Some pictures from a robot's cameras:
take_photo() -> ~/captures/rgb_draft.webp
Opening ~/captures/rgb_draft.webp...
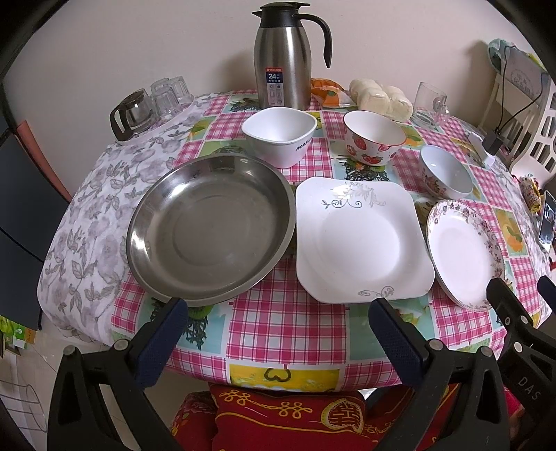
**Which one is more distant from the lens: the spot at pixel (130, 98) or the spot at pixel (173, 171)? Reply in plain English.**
Comparing the spot at pixel (130, 98) with the spot at pixel (173, 171), the object at greater depth is the spot at pixel (130, 98).

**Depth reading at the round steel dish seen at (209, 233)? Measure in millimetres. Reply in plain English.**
The round steel dish seen at (209, 233) has a depth from the camera of 275 mm.

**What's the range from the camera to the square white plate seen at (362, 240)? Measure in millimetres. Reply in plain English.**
The picture puts the square white plate seen at (362, 240) at a depth of 252 mm.

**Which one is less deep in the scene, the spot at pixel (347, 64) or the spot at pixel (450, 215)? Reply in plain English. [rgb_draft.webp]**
Checking the spot at pixel (347, 64) against the spot at pixel (450, 215), the one with less depth is the spot at pixel (450, 215).

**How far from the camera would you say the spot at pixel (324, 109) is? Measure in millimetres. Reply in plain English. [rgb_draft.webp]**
The distance from the camera to the spot at pixel (324, 109) is 432 mm.

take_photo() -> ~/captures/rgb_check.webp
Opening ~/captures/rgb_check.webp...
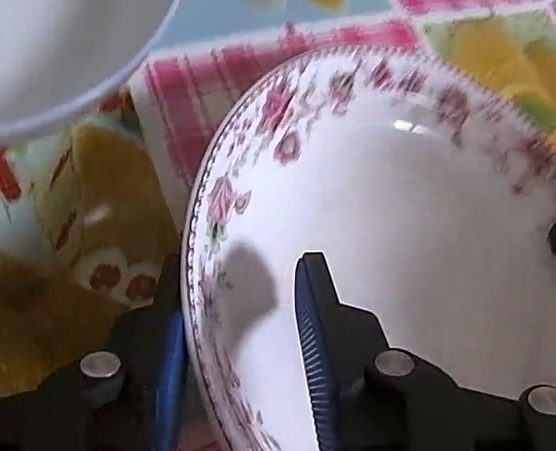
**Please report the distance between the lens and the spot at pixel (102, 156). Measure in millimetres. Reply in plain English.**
In this image, the depth of the spot at pixel (102, 156) is roughly 154 mm.

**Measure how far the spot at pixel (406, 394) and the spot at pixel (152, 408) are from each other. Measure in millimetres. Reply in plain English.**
distance from the spot at pixel (406, 394) to the spot at pixel (152, 408) is roughly 40 mm

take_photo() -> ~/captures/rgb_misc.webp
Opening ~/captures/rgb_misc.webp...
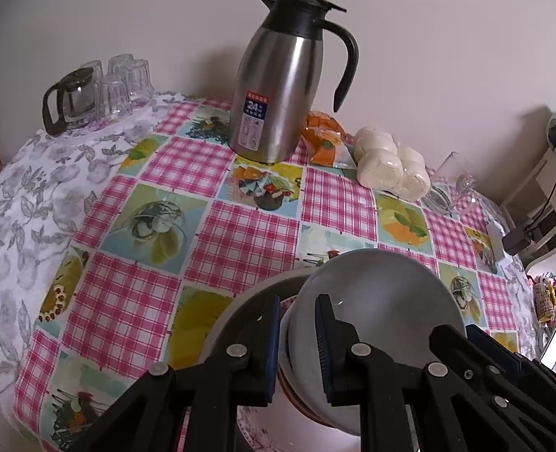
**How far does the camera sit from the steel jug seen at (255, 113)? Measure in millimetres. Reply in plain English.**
The steel jug seen at (255, 113) sits 342 mm from the camera.

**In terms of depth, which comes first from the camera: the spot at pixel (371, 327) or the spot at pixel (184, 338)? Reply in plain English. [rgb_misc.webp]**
When the spot at pixel (371, 327) and the spot at pixel (184, 338) are compared by distance to the camera, the closer is the spot at pixel (371, 327).

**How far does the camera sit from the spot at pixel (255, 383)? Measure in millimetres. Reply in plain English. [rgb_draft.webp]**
The spot at pixel (255, 383) lies at roughly 183 mm from the camera.

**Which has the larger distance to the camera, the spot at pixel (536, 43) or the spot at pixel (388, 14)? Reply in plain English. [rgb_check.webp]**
Of the spot at pixel (536, 43) and the spot at pixel (388, 14), the more remote from the camera is the spot at pixel (536, 43).

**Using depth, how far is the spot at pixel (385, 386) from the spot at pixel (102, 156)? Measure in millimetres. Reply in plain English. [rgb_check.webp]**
The straight-line distance between the spot at pixel (385, 386) and the spot at pixel (102, 156) is 114 mm.

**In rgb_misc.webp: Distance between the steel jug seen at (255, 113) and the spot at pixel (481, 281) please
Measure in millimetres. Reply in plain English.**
The segment joining the steel jug seen at (255, 113) and the spot at pixel (481, 281) has a length of 503 mm.

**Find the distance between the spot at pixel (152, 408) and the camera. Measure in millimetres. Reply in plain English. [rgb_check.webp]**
The distance between the lens and the spot at pixel (152, 408) is 77 mm.

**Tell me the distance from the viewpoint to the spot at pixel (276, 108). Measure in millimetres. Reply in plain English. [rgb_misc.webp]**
In camera coordinates, the spot at pixel (276, 108) has a depth of 335 mm.

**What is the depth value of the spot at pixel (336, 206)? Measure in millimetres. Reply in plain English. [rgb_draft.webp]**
The spot at pixel (336, 206) is at a depth of 276 mm.

